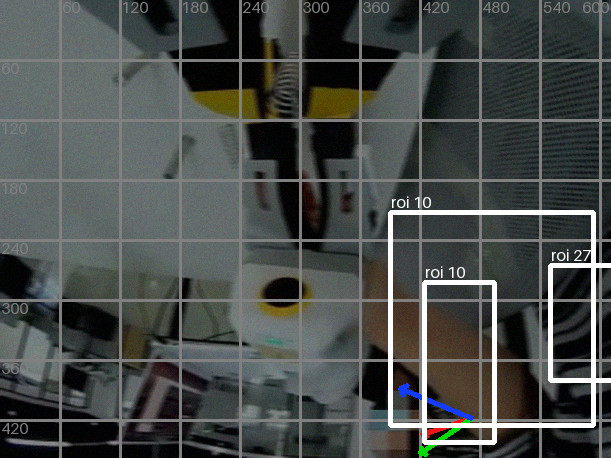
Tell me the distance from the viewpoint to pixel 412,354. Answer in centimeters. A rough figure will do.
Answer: 21
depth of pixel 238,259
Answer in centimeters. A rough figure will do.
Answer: 50
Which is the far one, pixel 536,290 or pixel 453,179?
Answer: pixel 453,179
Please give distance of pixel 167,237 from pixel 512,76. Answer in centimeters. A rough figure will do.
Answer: 51
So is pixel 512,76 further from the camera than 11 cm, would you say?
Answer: yes
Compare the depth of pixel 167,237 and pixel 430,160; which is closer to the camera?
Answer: pixel 430,160
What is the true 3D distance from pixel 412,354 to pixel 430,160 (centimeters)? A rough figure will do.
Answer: 20
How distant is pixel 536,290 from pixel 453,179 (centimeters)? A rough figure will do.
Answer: 14
